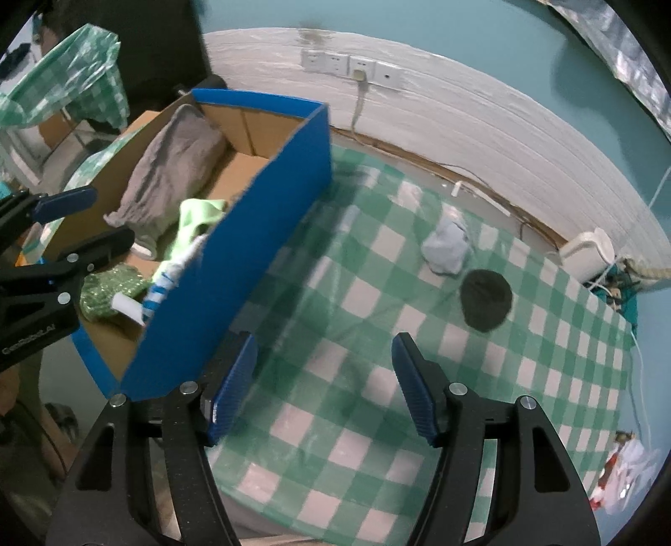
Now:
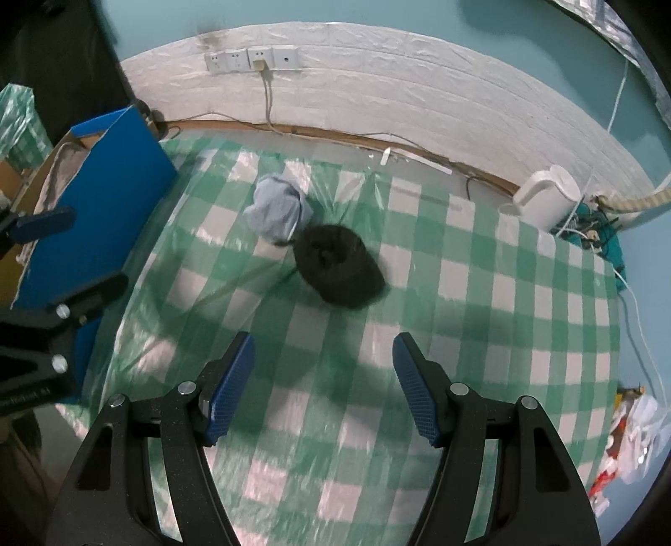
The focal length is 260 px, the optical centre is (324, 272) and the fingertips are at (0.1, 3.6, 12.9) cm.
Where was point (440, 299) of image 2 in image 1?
[530, 333]
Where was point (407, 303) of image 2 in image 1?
[511, 332]
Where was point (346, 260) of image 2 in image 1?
[503, 301]
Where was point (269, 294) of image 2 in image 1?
[430, 313]
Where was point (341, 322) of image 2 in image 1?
[474, 341]
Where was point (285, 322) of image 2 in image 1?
[439, 337]
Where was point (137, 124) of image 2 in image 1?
[323, 123]
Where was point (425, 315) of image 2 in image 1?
[520, 342]
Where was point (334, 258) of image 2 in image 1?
[490, 296]
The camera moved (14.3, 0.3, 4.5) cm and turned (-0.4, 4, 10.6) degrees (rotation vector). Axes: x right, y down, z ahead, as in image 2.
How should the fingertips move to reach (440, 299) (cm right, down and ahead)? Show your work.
Match in image 1: (530, 333)
Lens distortion: too large to triangulate
Estimated depth ≈ 21.0 cm
Right of the camera ≈ 10.2 cm
Down from the camera ≈ 2.4 cm
From the fingertips = (right, down, depth) − fingertips = (10.2, 2.4, 21.0) − (0.1, 3.6, 12.9) = (10.1, -1.2, 8.1) cm
Would the fingertips close on that exact spot? no
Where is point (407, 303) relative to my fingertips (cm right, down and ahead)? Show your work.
Match in image 1: (511, 332)
Lens distortion: too large to triangulate
Estimated depth ≈ 21.0 cm
Right of the camera ≈ 7.0 cm
Down from the camera ≈ 2.6 cm
From the fingertips = (right, down, depth) − fingertips = (7.0, 2.6, 21.0) − (0.1, 3.6, 12.9) = (6.9, -1.0, 8.1) cm
Would the fingertips close on that exact spot? no
